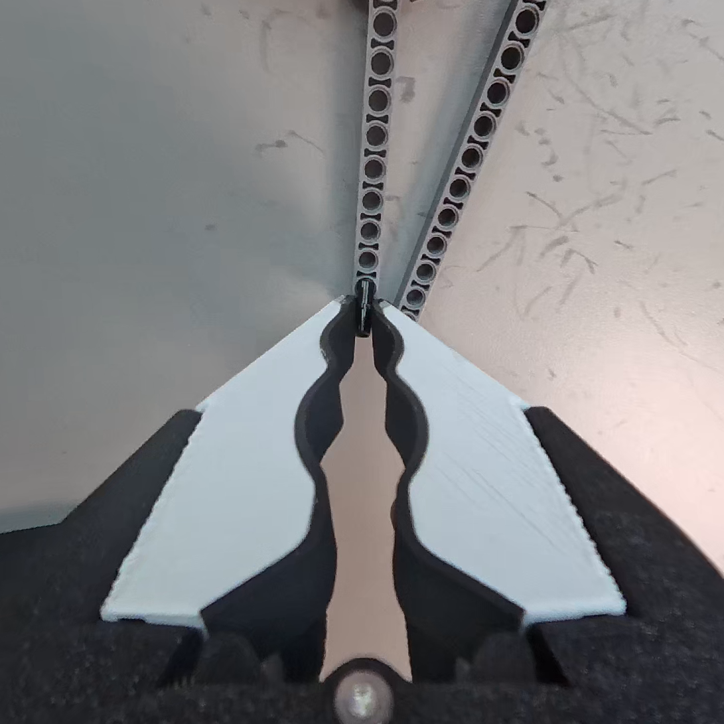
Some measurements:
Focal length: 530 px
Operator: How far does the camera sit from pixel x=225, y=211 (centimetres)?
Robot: 14.8 cm.
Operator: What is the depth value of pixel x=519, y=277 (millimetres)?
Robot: 161 mm.
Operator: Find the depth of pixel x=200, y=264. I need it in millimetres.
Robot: 154 mm.
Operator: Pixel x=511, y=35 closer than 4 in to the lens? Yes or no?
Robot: No.
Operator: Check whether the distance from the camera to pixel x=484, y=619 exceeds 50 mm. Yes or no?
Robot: Yes.
